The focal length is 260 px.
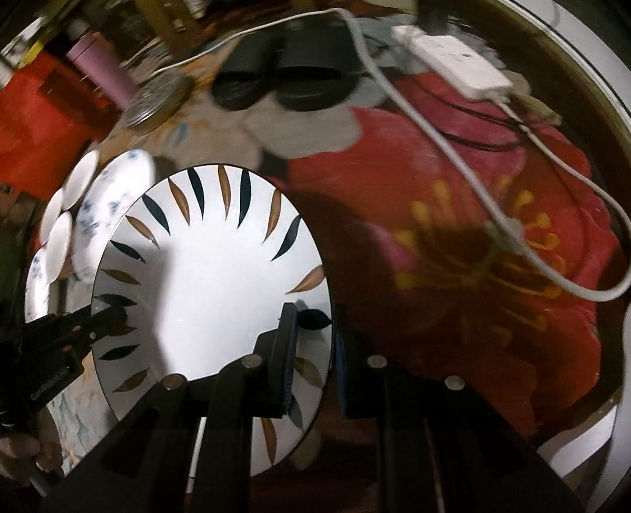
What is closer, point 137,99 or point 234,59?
point 234,59

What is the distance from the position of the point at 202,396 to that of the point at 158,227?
14.4 cm

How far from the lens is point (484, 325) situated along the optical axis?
0.560 ft

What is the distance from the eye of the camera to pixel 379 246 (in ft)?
0.68

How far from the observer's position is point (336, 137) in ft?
0.80

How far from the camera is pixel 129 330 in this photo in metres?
0.15

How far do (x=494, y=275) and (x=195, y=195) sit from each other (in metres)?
0.24

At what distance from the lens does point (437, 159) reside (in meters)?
0.22

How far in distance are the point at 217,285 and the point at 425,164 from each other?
8.25 inches

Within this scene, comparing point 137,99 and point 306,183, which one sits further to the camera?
point 137,99

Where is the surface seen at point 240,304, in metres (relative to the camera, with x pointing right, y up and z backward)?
(-0.045, -0.029, -0.147)

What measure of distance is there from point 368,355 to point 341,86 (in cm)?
27.5

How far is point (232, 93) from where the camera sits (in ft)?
0.95

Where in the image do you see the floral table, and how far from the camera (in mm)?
(460,245), 193 mm

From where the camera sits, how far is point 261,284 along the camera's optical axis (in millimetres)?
143

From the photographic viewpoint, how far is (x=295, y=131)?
255 mm

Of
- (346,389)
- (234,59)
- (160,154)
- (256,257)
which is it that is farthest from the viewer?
(160,154)

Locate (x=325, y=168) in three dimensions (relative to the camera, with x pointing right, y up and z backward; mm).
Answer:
(9, 84, -235)
